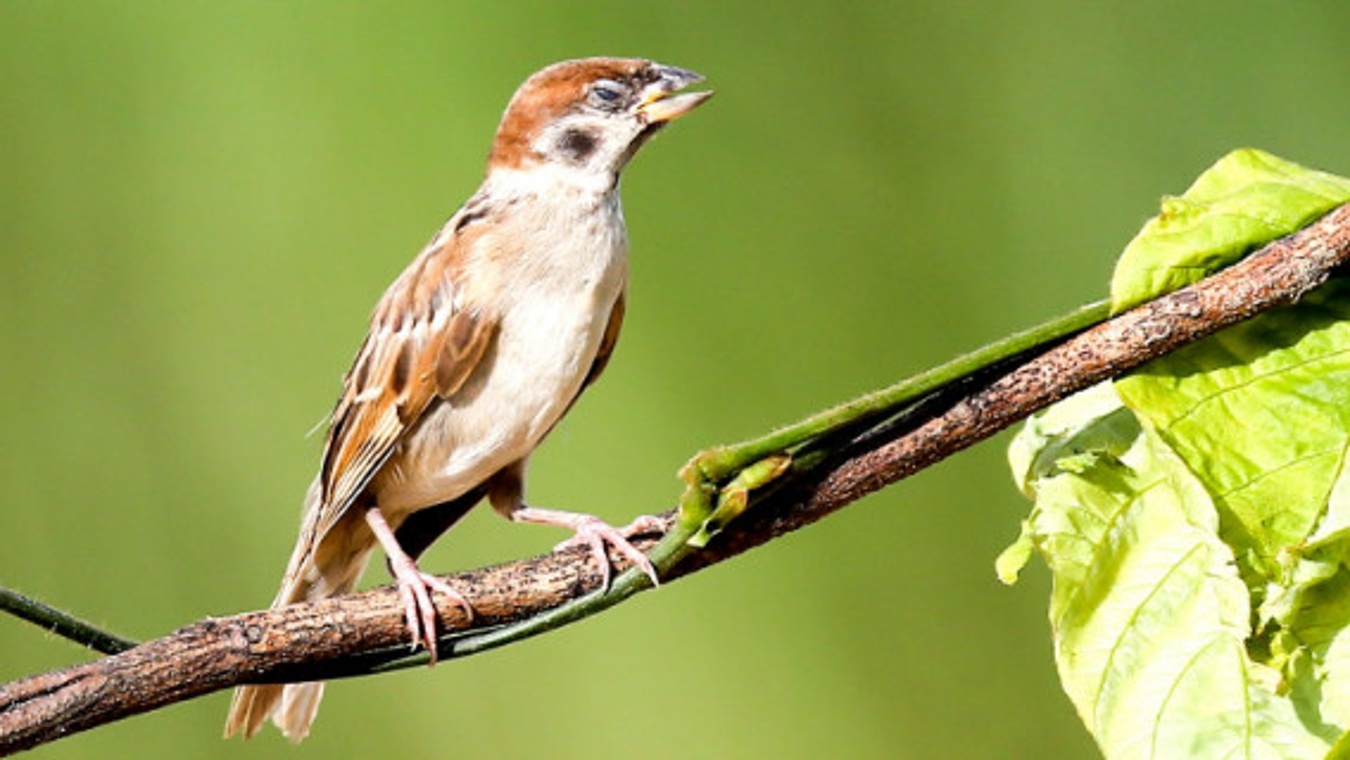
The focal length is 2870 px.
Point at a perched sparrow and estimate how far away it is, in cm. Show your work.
Location: (481, 352)
Endpoints: (281, 727), (638, 62)
Size in pixels = sqrt((638 - 281)**2 + (727 - 62)**2) = 755 px
Real size ~ 12.7 cm
Depth = focal length * real size / size in pixels = 2870 * 12.7 / 755 = 48.3 cm
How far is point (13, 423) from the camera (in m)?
0.49
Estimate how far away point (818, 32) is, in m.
0.50
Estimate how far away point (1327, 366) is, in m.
0.35
